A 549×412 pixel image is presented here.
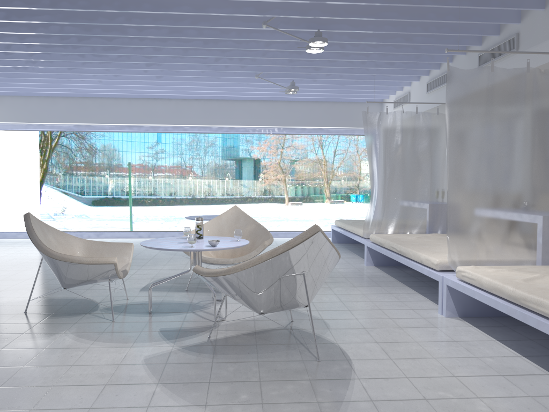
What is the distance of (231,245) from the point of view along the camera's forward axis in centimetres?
345

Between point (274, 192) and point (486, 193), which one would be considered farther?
point (274, 192)

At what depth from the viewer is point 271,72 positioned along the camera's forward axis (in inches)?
260

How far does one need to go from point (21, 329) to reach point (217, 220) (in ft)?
7.01

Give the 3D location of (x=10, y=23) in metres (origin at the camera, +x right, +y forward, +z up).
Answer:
(-2.60, 4.68, 1.79)

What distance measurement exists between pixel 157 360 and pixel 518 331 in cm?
235

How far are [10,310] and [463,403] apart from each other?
10.7ft

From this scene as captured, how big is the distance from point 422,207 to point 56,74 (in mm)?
5332

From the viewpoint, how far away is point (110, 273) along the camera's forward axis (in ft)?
11.0

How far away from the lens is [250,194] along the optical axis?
33.6ft

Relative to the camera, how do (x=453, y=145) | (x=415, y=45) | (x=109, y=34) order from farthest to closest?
(x=415, y=45) > (x=109, y=34) > (x=453, y=145)

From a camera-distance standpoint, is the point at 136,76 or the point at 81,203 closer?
the point at 136,76

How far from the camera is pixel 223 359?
2662mm

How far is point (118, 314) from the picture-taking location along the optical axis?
11.6 feet

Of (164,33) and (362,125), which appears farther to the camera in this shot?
(362,125)

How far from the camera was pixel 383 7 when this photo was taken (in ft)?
13.9

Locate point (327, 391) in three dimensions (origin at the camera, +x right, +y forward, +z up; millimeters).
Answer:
(253, 2256, -879)

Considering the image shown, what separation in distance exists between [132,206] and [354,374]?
330 inches

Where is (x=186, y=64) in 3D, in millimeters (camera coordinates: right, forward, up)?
(-1140, 6184, 1837)

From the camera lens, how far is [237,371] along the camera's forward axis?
2.49 meters

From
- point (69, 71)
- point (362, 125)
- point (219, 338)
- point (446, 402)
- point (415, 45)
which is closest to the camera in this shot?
point (446, 402)

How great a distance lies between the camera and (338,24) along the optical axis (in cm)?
456

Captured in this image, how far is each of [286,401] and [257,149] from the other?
832 centimetres
